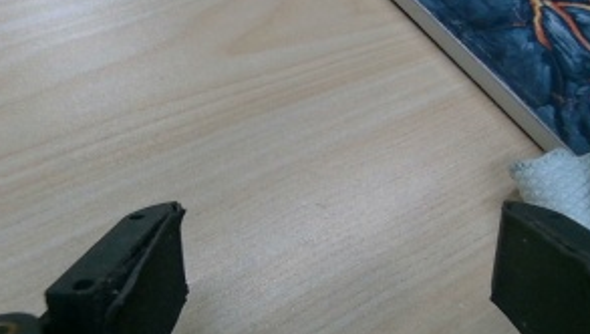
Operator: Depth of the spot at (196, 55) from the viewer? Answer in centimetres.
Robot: 16.1 cm
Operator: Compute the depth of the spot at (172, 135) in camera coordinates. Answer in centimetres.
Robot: 14.2 cm
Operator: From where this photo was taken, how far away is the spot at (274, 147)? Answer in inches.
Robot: 5.6 in
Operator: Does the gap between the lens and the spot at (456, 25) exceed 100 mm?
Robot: yes
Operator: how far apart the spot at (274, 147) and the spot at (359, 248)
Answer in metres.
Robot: 0.043 m
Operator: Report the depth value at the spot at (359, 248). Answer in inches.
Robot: 5.0 in
